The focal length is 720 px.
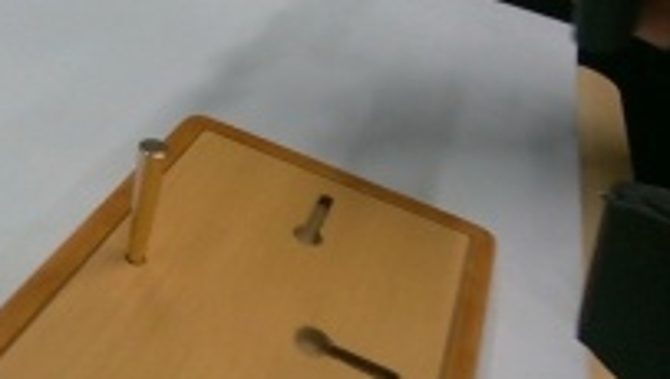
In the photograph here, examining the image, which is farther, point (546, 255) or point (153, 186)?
point (546, 255)

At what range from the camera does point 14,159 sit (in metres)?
0.25

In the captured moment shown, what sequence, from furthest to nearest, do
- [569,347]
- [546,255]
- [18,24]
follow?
[18,24], [546,255], [569,347]

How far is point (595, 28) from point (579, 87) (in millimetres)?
146

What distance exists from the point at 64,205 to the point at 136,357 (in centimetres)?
8.7

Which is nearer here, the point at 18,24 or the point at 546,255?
the point at 546,255

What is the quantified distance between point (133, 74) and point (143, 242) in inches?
5.78

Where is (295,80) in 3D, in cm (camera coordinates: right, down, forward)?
(-2.1, -5.4, 35.9)

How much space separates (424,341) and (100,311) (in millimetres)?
92

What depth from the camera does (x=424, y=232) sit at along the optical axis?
10.02 inches

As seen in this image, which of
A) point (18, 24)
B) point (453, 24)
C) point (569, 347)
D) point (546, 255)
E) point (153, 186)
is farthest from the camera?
point (453, 24)

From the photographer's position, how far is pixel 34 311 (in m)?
0.18

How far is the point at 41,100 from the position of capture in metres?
0.29

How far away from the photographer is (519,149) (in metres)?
0.36

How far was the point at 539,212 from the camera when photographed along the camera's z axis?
1.067 feet

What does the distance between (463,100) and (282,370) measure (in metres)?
0.23

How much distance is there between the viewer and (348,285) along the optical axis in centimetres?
22.2

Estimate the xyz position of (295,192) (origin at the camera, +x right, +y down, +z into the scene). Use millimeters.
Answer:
(-15, 1, 251)

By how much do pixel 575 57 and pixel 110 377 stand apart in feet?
1.35

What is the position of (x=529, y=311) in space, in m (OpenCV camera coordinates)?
(0.067, 0.043, 0.271)

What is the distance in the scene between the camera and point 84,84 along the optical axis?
30.6 centimetres

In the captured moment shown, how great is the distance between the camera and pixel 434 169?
1.080ft

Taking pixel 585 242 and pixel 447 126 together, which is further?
pixel 447 126
